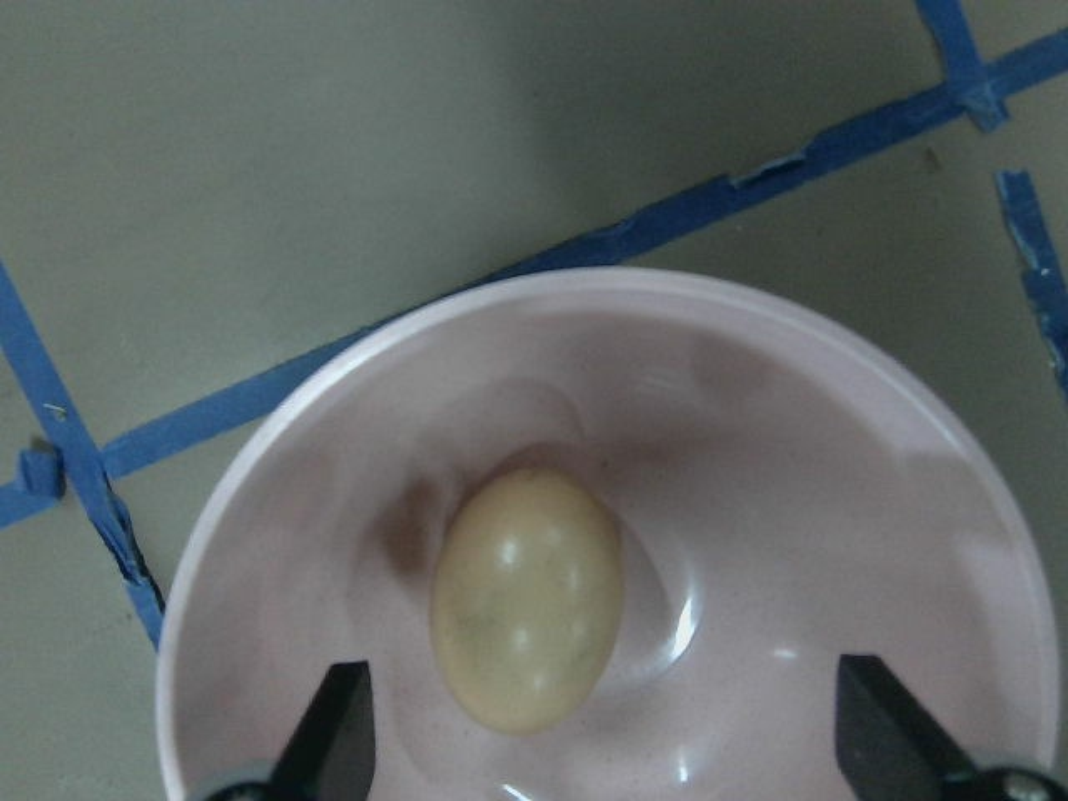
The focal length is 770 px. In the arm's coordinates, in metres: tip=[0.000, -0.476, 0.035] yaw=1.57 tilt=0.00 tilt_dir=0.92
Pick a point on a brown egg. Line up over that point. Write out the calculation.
Brown egg: at (528, 599)
Spot straight below the gripper: (596, 669)
Gap right in the image ≈ -0.014 m
Gap up in the image ≈ 0.016 m
Image right, in the arm's axes = (cos(yaw), sin(yaw)) = (cos(1.57), sin(1.57)) = (0.001, 1.000)
Image up, in the arm's axes = (-sin(yaw), cos(yaw)) = (-1.000, 0.001)
Move = gap right * image right + gap up * image up = -0.014 * (0.001, 1.000) + 0.016 * (-1.000, 0.001) = (-0.016, -0.014) m
Goal = tip + move = (0.000, -0.476) + (-0.016, -0.014) = (-0.016, -0.490) m
Distance to move = sqrt((-0.016)^2 + (-0.014)^2) = 0.021 m
Lined up before moving (within 0.02 m)? 0.021 >= 0.02, so no
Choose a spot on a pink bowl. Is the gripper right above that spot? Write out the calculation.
Pink bowl: at (801, 434)
Spot straight below the gripper: (596, 669)
Gap right in the image ≈ 0.047 m
Gap up in the image ≈ 0.048 m
Image right, in the arm's axes = (cos(yaw), sin(yaw)) = (cos(1.57), sin(1.57)) = (0.001, 1.000)
Image up, in the arm's axes = (-sin(yaw), cos(yaw)) = (-1.000, 0.001)
Move = gap right * image right + gap up * image up = 0.047 * (0.001, 1.000) + 0.048 * (-1.000, 0.001) = (-0.048, 0.047) m
Goal = tip + move = (0.000, -0.476) + (-0.048, 0.047) = (-0.048, -0.429) m
Distance to move = sqrt((-0.048)^2 + 0.047^2) = 0.067 m
Lined up (within 0.02 m)? 0.067 >= 0.02, so no
